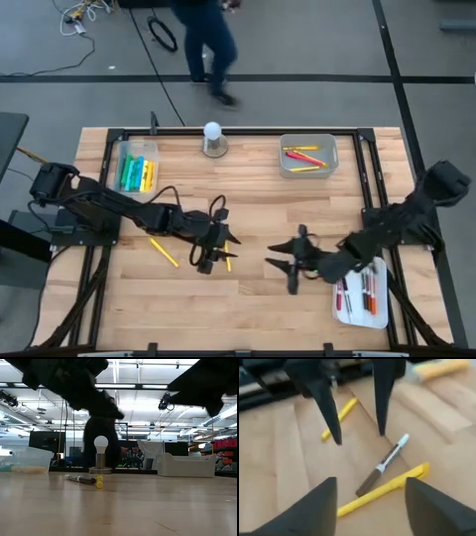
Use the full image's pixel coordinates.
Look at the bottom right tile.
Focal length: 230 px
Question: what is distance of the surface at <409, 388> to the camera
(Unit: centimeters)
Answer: Roughly 49.3 centimeters.

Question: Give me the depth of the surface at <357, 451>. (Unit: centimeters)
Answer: Roughly 35.9 centimeters.

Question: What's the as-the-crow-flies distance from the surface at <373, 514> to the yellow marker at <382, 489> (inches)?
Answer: Roughly 1.4 inches.

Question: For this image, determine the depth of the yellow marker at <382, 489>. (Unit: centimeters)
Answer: Roughly 28.9 centimeters.

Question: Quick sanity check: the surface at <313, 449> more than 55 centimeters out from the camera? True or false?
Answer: False.

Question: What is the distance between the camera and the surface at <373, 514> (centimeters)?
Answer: Roughly 26.8 centimeters.

